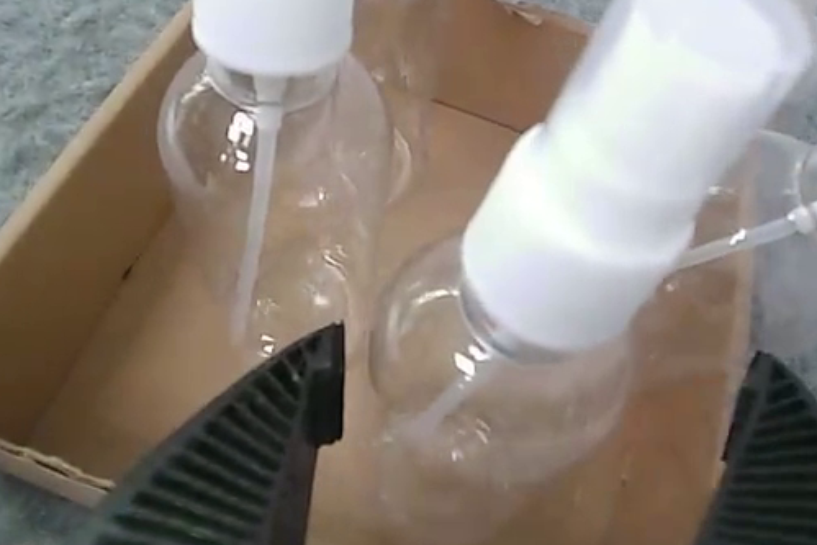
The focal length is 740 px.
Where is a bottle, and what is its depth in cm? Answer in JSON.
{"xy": [274, 125], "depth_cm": 11.8}
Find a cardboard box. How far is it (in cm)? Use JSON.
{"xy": [77, 342], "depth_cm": 18.1}
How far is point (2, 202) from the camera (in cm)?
20.8
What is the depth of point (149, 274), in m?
0.200
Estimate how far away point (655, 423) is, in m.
0.187
